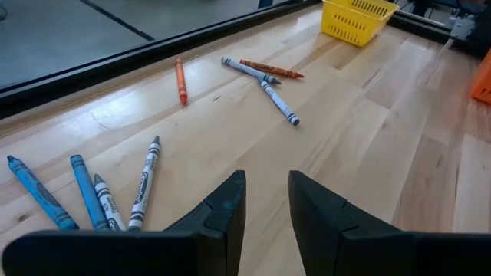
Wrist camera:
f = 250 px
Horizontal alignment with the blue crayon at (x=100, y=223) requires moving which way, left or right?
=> left
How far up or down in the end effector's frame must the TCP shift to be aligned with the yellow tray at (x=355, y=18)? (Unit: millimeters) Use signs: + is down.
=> -109
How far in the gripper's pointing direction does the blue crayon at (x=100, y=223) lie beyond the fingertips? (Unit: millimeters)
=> 39
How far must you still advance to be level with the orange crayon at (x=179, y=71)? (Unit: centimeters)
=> 22.2
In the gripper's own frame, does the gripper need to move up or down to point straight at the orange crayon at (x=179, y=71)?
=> up
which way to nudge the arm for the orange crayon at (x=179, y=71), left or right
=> left
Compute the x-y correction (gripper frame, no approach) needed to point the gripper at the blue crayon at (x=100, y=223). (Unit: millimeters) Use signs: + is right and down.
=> (-108, 53)
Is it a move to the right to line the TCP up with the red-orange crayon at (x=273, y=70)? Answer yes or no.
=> Yes
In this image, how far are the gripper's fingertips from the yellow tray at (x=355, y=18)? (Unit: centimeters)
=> 44.1
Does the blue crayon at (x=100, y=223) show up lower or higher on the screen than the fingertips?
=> Lower
